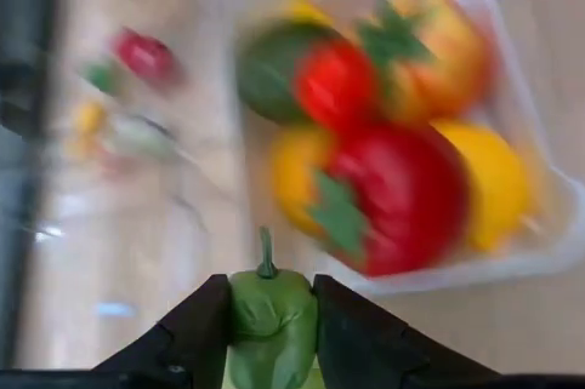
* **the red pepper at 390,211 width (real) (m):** 0.055
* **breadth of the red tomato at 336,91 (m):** 0.033
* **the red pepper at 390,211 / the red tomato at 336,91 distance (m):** 0.050
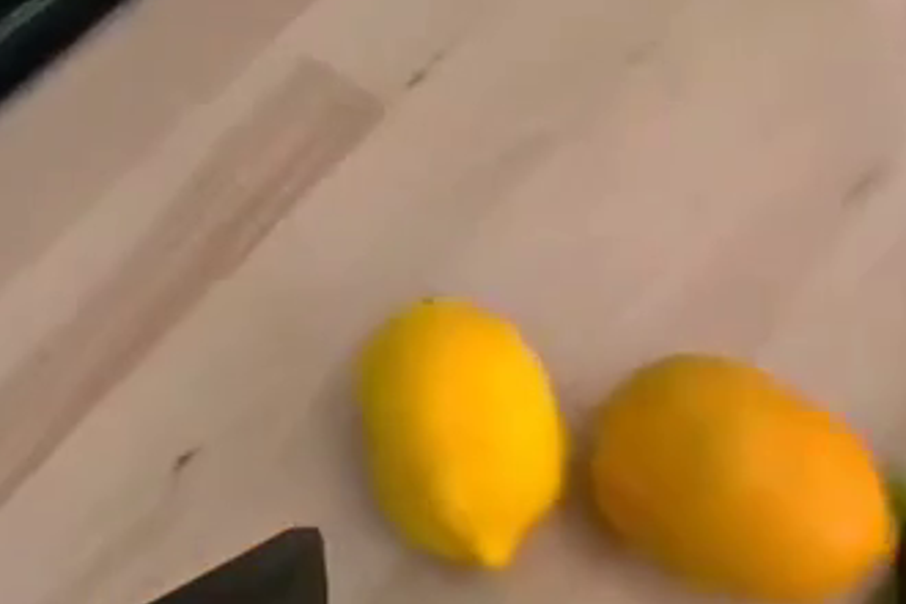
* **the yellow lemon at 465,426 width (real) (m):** 0.049
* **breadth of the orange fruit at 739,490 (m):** 0.052
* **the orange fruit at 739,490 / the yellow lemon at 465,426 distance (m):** 0.066
